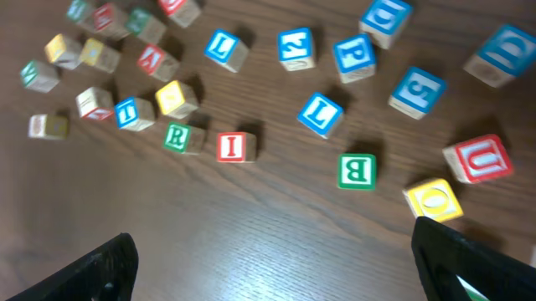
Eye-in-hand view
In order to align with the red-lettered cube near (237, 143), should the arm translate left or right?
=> left
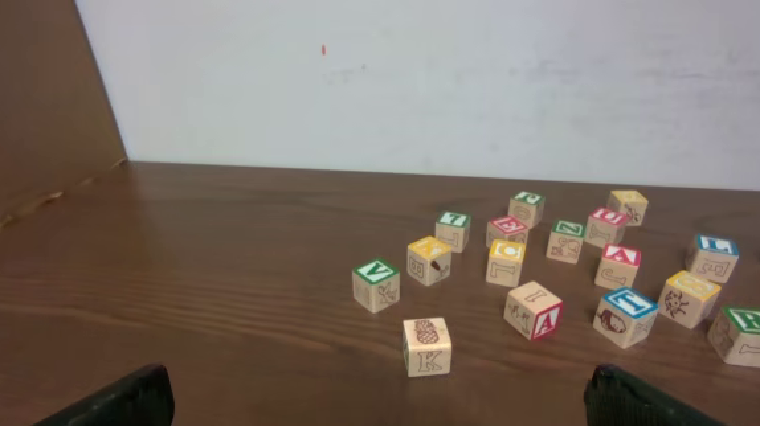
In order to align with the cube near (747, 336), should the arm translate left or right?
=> right
